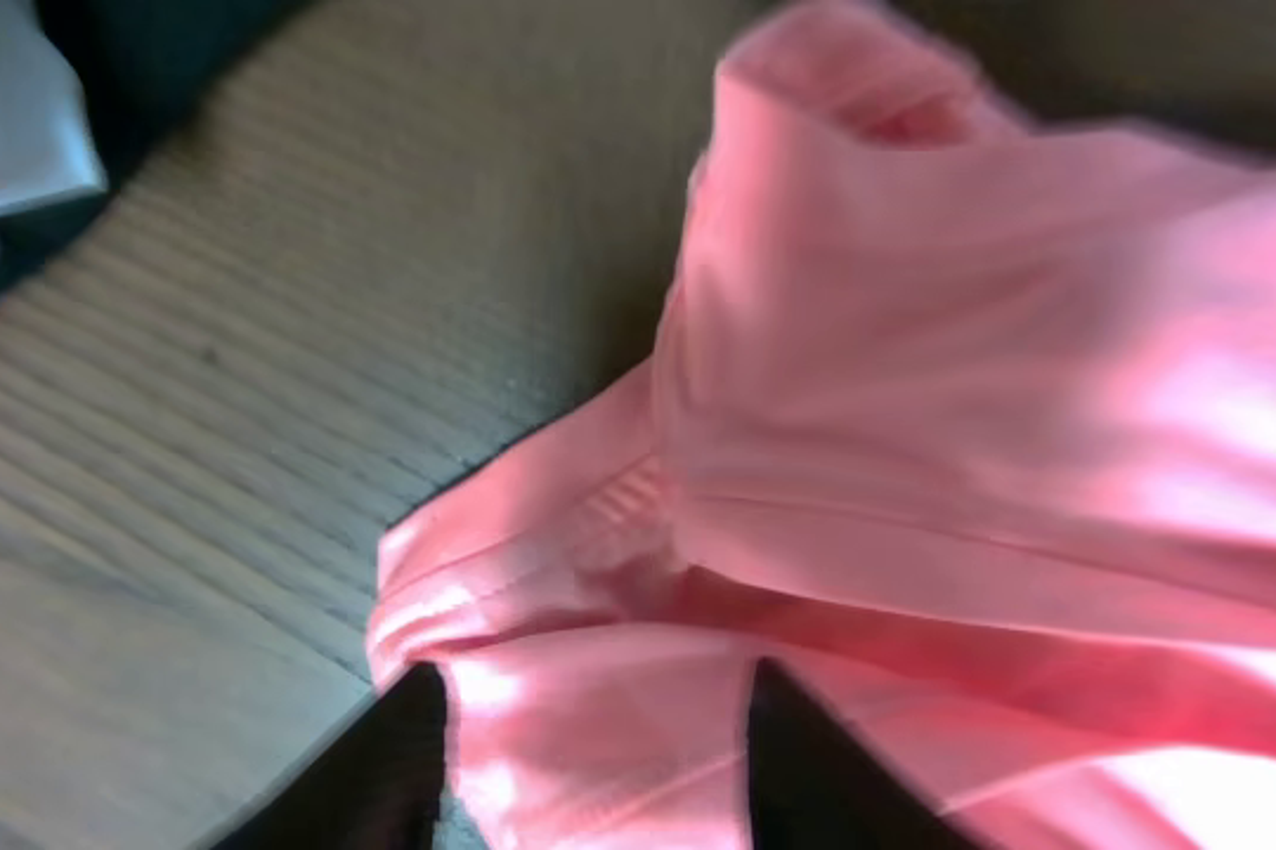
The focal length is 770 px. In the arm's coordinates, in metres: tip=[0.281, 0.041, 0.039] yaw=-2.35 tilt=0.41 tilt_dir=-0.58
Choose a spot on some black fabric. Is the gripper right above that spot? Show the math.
Black fabric: pixel (152, 48)
Where the gripper would land: (597, 597)
Error right in the picture ≈ -0.073 m
Error up in the picture ≈ 0.094 m
Picture right, in the arm's axes = (cos(yaw), sin(yaw)) = (cos(-2.35), sin(-2.35)) = (-0.703, -0.711)
Picture up, in the arm's axes = (-sin(yaw), cos(yaw)) = (0.711, -0.703)
Move = error right · picture right + error up · picture up = -0.073 · (-0.703, -0.711) + 0.094 · (0.711, -0.703) = (0.118, -0.014) m
Goal = tip + move = (0.281, 0.041) + (0.118, -0.014) = (0.399, 0.027) m
Length of the move = √(0.118² + (-0.014)²) = 0.119 m
Lined up (within 0.02 m)? 0.119 ≥ 0.02, so no
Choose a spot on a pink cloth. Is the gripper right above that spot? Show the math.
Pink cloth: pixel (944, 480)
Where the gripper would land: (597, 597)
Error right in the picture ≈ 0.060 m
Error up in the picture ≈ 0.023 m
Picture right, in the arm's axes = (cos(yaw), sin(yaw)) = (cos(-2.35), sin(-2.35)) = (-0.703, -0.711)
Picture up, in the arm's axes = (-sin(yaw), cos(yaw)) = (0.711, -0.703)
Move = error right · picture right + error up · picture up = 0.060 · (-0.703, -0.711) + 0.023 · (0.711, -0.703) = (-0.026, -0.059) m
Goal = tip + move = (0.281, 0.041) + (-0.026, -0.059) = (0.255, -0.018) m
Length of the move = √((-0.026)² + (-0.059)²) = 0.064 m
Lined up (within 0.02 m)? 0.064 ≥ 0.02, so no
